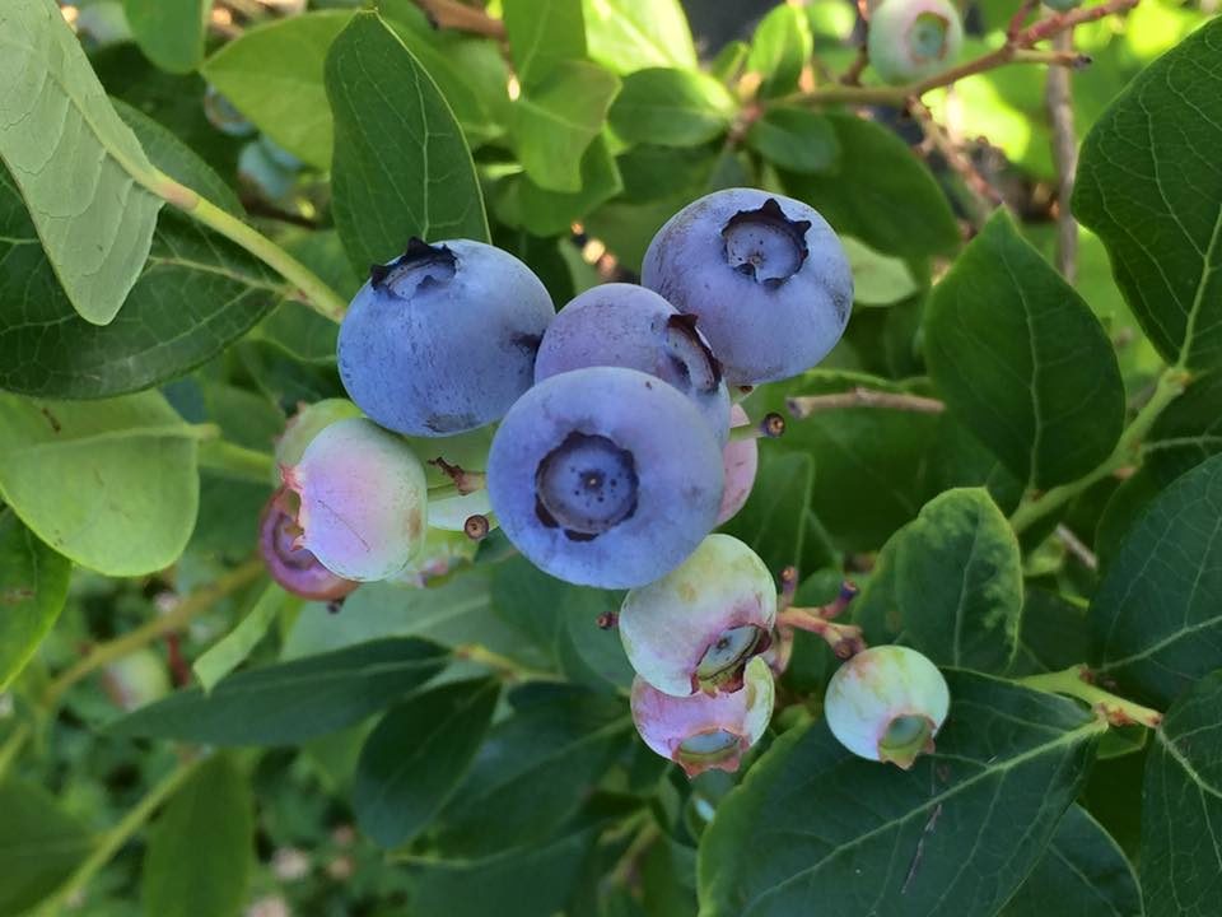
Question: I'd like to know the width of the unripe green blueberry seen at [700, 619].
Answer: 0.011 meters.

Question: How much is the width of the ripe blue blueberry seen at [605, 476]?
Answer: 0.014 meters.

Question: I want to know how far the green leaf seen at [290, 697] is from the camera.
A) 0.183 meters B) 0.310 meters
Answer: A)

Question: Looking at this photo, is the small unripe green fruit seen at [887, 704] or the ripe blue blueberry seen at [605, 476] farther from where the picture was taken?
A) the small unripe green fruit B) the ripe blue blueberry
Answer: A)

